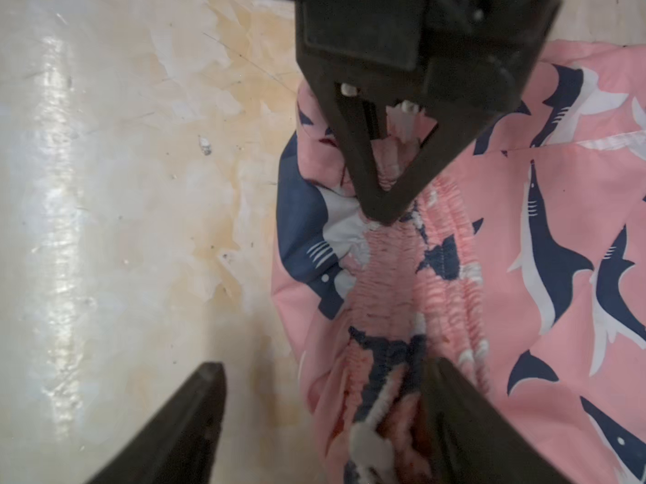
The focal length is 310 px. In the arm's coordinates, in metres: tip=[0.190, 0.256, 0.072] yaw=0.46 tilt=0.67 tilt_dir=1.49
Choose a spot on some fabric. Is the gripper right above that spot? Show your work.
Fabric: pixel (548, 270)
Going straight down, the gripper lands at: (272, 331)
Offset right in the picture ≈ 0.172 m
Offset up in the picture ≈ 0.027 m
Picture right, in the arm's axes = (cos(yaw), sin(yaw)) = (cos(0.46), sin(0.46)) = (0.896, 0.444)
Picture up, in the arm's axes = (-sin(yaw), cos(yaw)) = (-0.444, 0.896)
Move = offset right · picture right + offset up · picture up = 0.172 · (0.896, 0.444) + 0.027 · (-0.444, 0.896) = (0.142, 0.101) m
Target = tip + move = (0.190, 0.256) + (0.142, 0.101) = (0.332, 0.357) m
Distance to move = √(0.142² + 0.101²) = 0.174 m
Lined up (within 0.02 m)? 0.174 ≥ 0.02, so no
